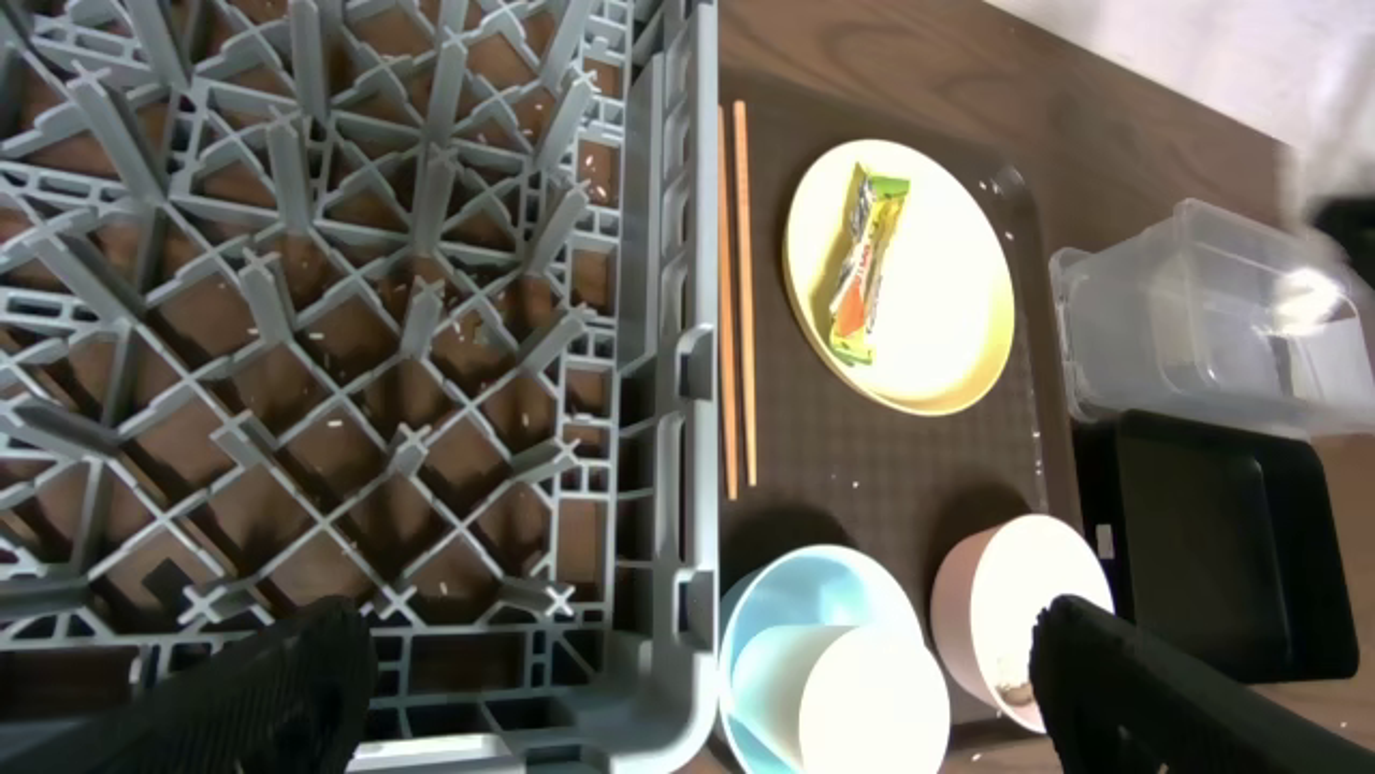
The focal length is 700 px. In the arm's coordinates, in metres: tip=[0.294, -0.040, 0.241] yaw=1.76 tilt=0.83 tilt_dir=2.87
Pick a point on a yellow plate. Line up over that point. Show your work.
Yellow plate: at (942, 325)
Spot straight below the gripper: (446, 594)
Gap right in the image ≈ 0.304 m
Gap up in the image ≈ 0.176 m
Image right, in the arm's axes = (cos(yaw), sin(yaw)) = (cos(1.76), sin(1.76)) = (-0.188, 0.982)
Image up, in the arm's axes = (-sin(yaw), cos(yaw)) = (-0.982, -0.188)
Move = gap right × image right + gap up × image up = 0.304 × (-0.188, 0.982) + 0.176 × (-0.982, -0.188) = (-0.230, 0.265) m
New position = tip + move = (0.294, -0.040) + (-0.230, 0.265) = (0.064, 0.225) m
Length of the move = √((-0.230)² + 0.265²) = 0.351 m
Lined up to begin with (within 0.02 m)? 0.351 ≥ 0.02, so no
